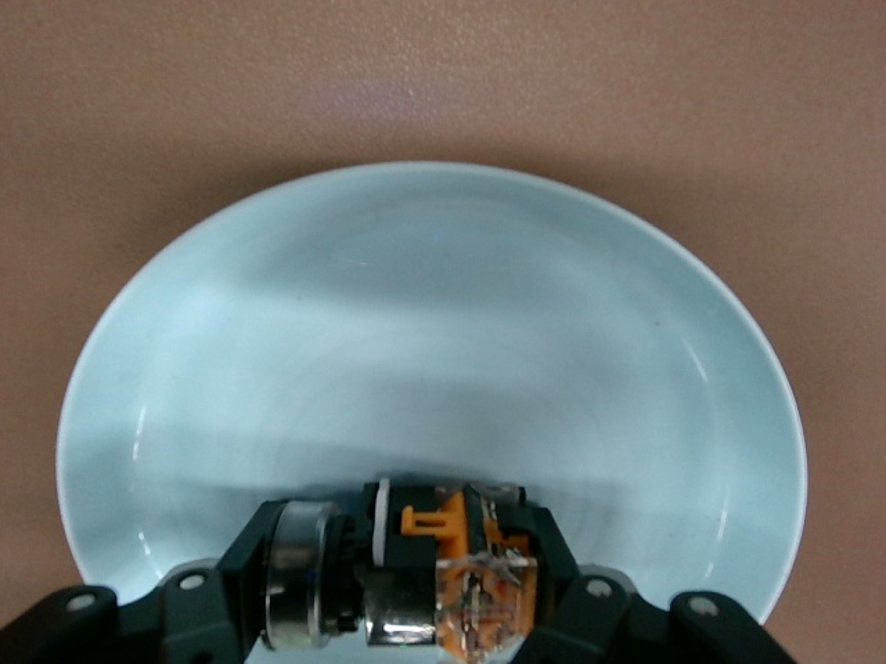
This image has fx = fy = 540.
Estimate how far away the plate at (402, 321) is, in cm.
12.2
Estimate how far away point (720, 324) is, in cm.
11.9
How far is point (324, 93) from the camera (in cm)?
11.5
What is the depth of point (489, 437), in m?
0.144
